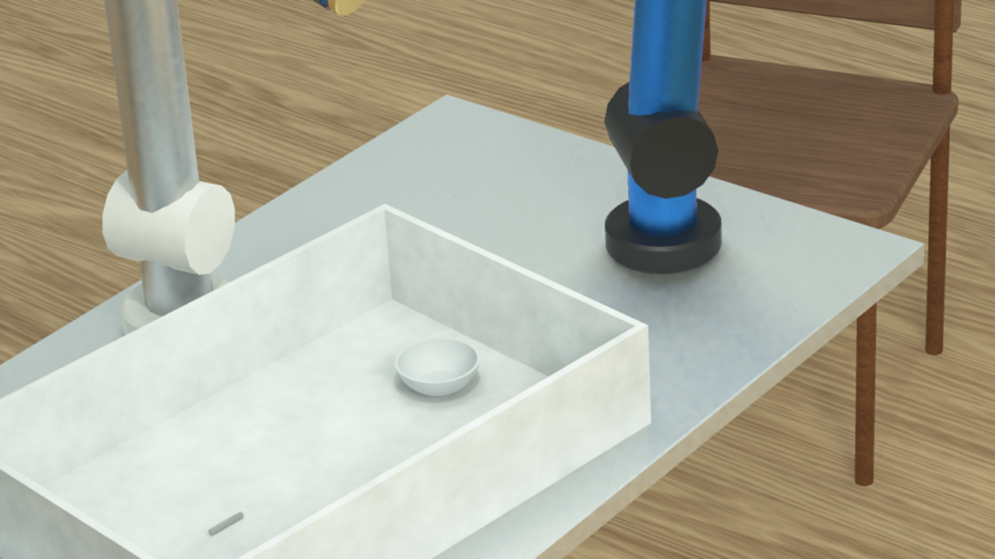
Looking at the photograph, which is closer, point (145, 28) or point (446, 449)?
point (446, 449)

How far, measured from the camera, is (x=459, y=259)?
3019 mm

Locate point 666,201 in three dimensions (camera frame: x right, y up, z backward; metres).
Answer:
(0.192, 0.089, -3.146)

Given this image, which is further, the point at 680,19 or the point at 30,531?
the point at 680,19

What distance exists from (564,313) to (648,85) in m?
0.314

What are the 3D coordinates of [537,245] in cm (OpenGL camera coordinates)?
(4.7, 3.9, -323.6)

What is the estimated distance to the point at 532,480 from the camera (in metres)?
2.790

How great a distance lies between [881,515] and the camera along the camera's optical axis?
13.137 feet

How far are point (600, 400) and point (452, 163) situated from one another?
0.674 metres

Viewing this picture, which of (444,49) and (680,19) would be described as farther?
(444,49)

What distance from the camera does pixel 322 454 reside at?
287.9cm

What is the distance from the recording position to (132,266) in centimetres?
474.5

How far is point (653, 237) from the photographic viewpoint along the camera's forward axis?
3167mm

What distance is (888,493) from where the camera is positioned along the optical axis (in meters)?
4.050

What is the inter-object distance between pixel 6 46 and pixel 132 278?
1010 mm

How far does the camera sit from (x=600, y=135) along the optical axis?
5067mm

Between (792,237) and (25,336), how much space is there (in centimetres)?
175.6

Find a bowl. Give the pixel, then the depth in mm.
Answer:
(438, 365), 3003 mm
